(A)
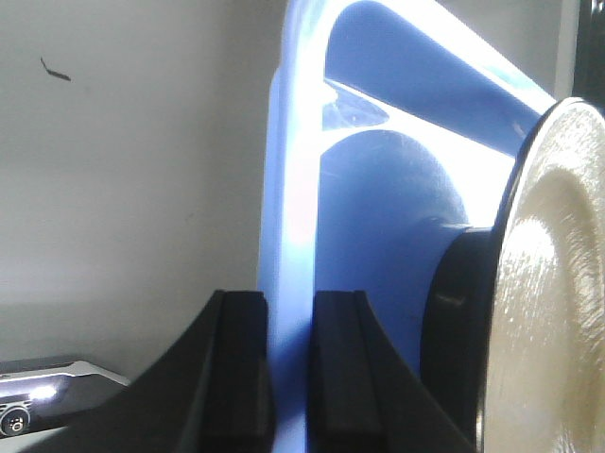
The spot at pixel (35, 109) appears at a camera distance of 989mm.
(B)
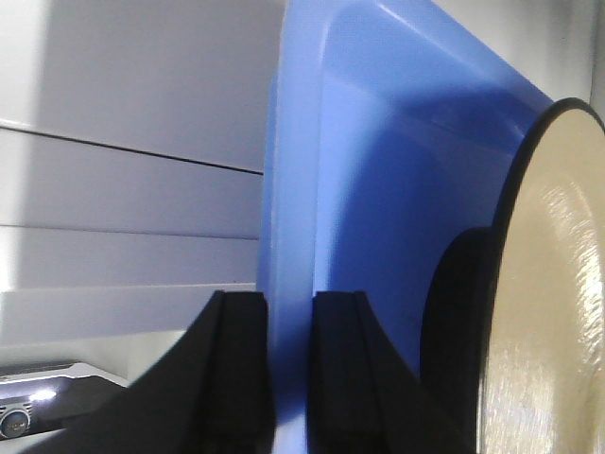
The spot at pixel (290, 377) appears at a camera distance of 92mm.
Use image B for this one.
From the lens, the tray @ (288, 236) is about 103mm away.
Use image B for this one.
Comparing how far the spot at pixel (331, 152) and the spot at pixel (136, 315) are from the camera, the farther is the spot at pixel (136, 315).
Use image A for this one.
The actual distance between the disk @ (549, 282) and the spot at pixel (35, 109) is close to 1031mm.
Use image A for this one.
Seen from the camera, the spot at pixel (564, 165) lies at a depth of 209mm.
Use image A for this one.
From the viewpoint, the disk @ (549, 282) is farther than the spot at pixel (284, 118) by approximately 144mm.
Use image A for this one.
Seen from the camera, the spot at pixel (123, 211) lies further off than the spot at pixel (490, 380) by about 926mm.
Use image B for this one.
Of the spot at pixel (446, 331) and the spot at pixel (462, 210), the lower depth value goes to the spot at pixel (446, 331).
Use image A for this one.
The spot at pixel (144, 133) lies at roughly 1128mm from the camera.
